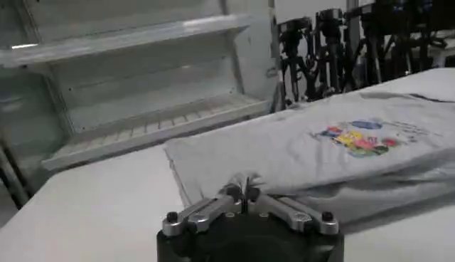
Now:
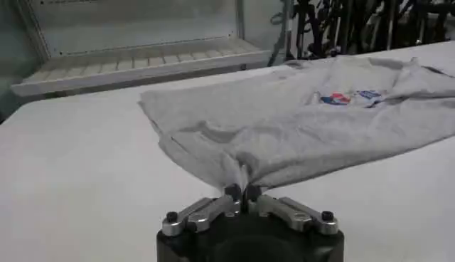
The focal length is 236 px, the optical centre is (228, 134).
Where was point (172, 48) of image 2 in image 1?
[180, 110]
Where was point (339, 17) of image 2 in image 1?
[327, 62]
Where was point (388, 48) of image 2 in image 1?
[380, 81]
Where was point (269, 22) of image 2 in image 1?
[264, 76]
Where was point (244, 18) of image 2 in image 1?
[242, 76]
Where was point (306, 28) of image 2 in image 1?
[298, 77]
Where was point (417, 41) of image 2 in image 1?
[406, 72]
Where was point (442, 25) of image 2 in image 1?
[426, 55]
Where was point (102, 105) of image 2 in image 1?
[118, 167]
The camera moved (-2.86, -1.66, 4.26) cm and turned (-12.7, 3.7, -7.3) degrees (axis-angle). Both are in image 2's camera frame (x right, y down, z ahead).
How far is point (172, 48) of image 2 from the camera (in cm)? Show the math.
Same point in image 1: (180, 110)
Lens distortion: small
Corrected for the turn = (180, 110) rotated by (12.7, -3.7, 7.3) degrees = (168, 47)
Shift in x = 168 - 172 = -4 px, too small to triangulate
Estimated depth ≈ 108.7 cm
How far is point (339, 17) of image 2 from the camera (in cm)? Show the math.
Same point in image 1: (327, 62)
Lens distortion: small
Corrected for the turn = (327, 62) rotated by (12.7, -3.7, 7.3) degrees = (330, 16)
Shift in x = 330 - 339 = -9 px, too small to triangulate
Estimated depth ≈ 114.1 cm
